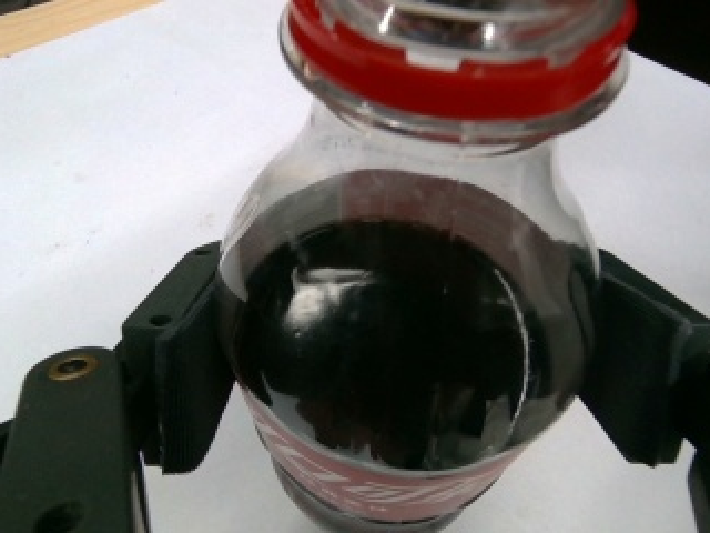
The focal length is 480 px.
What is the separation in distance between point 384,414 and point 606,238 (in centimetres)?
26.0

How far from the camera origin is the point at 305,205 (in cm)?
7.2

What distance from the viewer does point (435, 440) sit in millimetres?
70

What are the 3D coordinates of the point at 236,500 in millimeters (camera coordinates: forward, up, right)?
(185, -90, -46)

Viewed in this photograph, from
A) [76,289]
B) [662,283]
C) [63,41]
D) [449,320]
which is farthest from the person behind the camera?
[63,41]

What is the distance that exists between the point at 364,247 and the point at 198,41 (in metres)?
0.36

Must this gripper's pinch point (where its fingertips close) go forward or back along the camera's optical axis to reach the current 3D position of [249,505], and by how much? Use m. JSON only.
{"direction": "forward", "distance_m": 0.073}

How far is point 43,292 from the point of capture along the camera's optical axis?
23.1 centimetres

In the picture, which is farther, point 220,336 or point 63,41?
point 63,41

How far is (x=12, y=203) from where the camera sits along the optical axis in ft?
0.85

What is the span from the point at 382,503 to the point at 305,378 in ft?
0.10

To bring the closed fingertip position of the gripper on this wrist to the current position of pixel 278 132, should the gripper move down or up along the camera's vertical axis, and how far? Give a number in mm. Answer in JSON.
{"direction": "up", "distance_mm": 89}

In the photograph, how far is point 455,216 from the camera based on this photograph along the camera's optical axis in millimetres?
66

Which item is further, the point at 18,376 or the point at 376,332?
the point at 18,376

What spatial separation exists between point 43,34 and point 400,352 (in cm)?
45.2

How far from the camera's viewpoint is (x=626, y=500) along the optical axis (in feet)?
0.65

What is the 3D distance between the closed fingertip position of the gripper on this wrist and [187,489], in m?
0.14

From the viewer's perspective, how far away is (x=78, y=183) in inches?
10.72

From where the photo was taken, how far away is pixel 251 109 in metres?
0.33

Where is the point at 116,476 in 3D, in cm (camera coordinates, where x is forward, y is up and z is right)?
(5.2, -2.3, -2.6)

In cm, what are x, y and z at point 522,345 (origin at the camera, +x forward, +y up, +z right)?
(6.8, -1.1, 2.4)

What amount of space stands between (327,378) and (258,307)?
0.02m

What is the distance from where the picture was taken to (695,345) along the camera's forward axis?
0.240ft

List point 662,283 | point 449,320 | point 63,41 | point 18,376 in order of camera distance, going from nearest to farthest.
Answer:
point 449,320 → point 18,376 → point 662,283 → point 63,41

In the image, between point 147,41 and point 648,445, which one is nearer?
point 648,445

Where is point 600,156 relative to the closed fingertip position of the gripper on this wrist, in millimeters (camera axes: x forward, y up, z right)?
(215, 77, 157)

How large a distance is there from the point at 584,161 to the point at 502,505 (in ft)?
0.76
